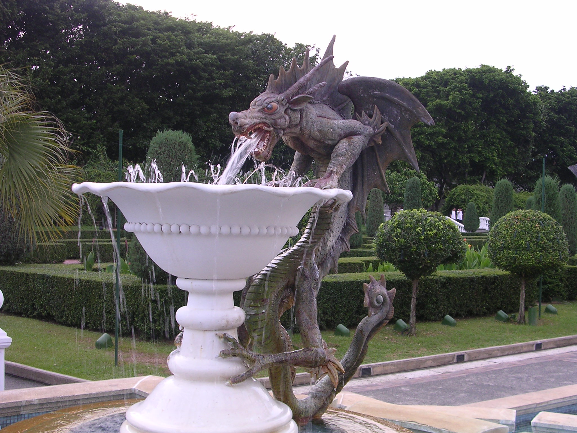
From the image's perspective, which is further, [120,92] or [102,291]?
[120,92]

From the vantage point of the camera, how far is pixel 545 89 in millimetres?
37938

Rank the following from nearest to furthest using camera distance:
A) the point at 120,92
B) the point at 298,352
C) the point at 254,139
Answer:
the point at 298,352 → the point at 254,139 → the point at 120,92

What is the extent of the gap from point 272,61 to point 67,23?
8205 mm

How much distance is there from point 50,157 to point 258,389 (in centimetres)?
448

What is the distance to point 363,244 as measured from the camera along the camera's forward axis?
18234 millimetres

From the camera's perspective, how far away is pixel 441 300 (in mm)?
10633

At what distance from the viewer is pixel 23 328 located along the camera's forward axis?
9.00m

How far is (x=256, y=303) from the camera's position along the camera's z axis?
2.78 meters

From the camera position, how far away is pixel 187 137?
314 inches

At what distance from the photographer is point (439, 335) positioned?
31.3 ft

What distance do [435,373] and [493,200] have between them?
11268 mm

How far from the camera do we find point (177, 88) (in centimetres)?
2216

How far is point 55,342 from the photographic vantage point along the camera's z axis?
8.11 meters

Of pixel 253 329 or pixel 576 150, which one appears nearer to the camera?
pixel 253 329

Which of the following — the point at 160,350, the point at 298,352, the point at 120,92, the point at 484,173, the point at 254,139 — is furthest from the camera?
the point at 484,173

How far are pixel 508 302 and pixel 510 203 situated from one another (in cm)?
617

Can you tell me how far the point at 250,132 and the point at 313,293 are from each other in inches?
39.9

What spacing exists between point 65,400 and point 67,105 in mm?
18406

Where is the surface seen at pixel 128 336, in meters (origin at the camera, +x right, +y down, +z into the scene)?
(-2.45, 1.84, 8.39)

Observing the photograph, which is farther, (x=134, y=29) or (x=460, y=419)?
(x=134, y=29)

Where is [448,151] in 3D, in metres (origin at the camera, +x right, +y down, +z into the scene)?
(9.31, -3.78, 31.86)

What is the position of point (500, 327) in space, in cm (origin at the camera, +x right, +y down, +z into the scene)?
(404, 212, 1043)
